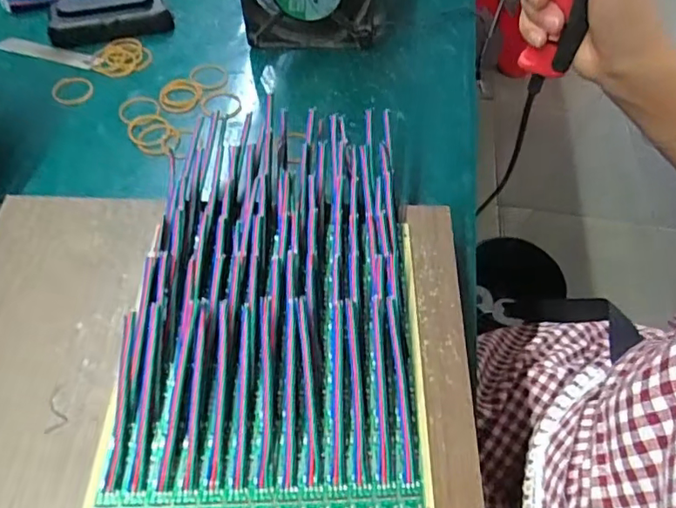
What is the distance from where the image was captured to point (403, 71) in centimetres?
50.8

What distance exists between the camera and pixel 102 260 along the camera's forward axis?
359mm

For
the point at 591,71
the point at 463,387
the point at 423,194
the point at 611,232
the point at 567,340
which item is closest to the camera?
the point at 463,387

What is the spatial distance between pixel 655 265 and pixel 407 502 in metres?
1.317

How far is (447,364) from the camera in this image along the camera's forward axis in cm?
31.4

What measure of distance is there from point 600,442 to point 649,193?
4.089 feet

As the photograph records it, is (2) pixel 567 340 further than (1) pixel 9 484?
Yes

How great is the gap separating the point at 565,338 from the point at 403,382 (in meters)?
0.255

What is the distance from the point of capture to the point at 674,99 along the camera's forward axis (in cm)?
33.4

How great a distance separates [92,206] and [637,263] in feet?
4.401

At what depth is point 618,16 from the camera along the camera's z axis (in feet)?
1.005

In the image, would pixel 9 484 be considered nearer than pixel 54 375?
Yes

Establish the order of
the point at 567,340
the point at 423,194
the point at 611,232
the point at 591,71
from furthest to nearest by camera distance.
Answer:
1. the point at 611,232
2. the point at 567,340
3. the point at 423,194
4. the point at 591,71

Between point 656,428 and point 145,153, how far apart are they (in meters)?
0.397

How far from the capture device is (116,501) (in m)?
0.274

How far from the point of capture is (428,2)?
0.566m

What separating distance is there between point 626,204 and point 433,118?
3.520 ft

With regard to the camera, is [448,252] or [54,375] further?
[448,252]

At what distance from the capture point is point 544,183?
52.70 inches

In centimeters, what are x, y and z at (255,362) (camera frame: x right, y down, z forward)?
(-4.4, 5.9, 31.2)

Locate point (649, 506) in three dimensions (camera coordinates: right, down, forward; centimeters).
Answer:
(14.1, 11.3, 24.0)

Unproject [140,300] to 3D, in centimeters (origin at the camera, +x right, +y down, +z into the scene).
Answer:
(-11.1, 2.5, 32.5)

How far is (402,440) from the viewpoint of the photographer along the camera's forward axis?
0.290 metres
